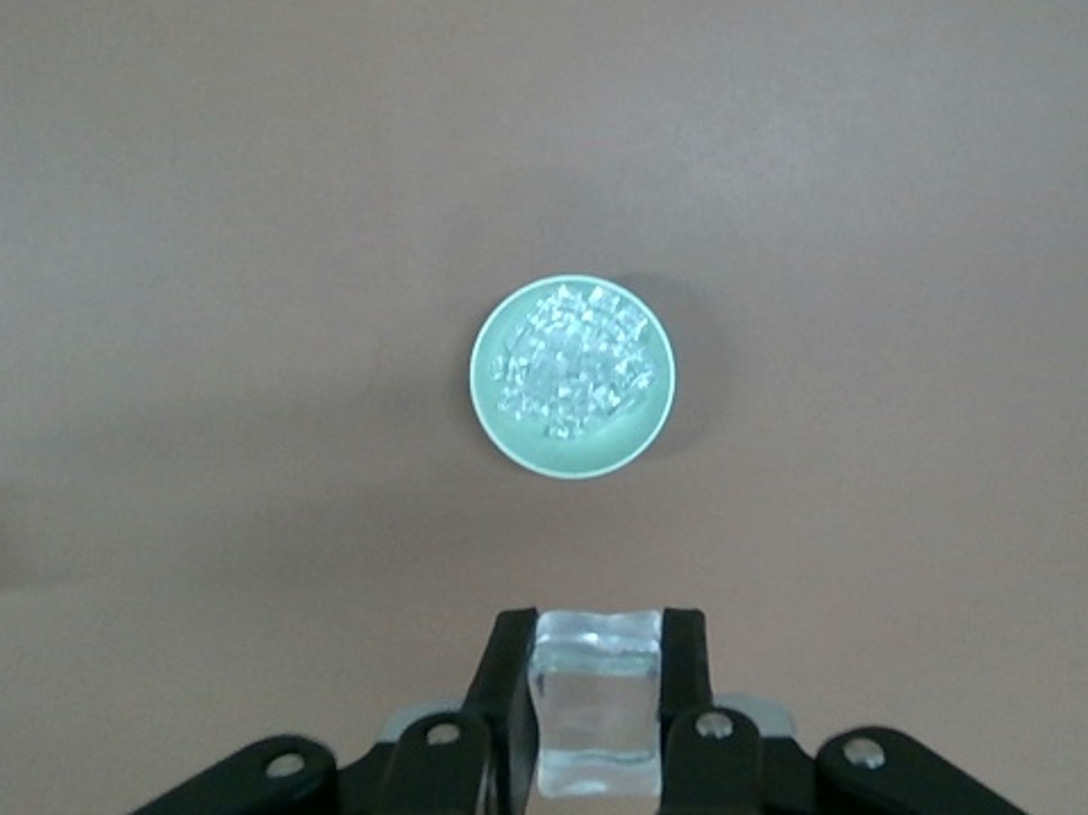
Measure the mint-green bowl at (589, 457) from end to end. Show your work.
True size: about 13.7 cm
Endpoints: (572, 275), (572, 477)
Size in pixels = 477 - 275 = 202 px
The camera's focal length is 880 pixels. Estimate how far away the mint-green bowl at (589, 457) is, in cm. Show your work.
Distance = focal length * true size / size in pixels = 880 * 13.7 / 202 = 59.7 cm
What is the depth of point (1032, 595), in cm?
65.6
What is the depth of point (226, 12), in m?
0.598
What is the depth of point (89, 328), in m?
0.618
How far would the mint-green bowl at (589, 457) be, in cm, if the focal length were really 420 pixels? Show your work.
Distance = focal length * true size / size in pixels = 420 * 13.7 / 202 = 28.5 cm
